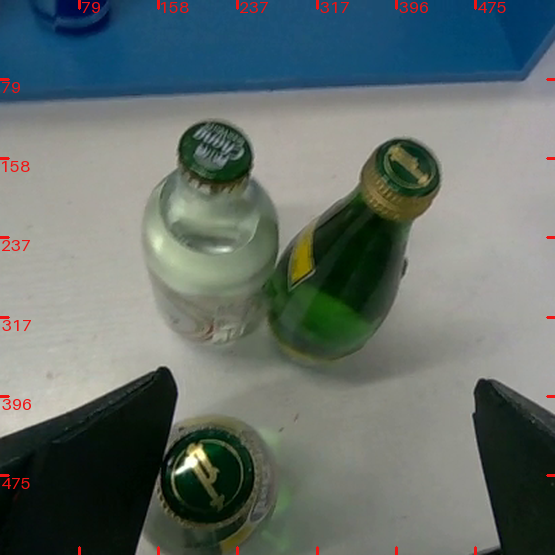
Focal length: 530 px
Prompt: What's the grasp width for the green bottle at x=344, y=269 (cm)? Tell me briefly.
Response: Maybe 5.1 centimeters.

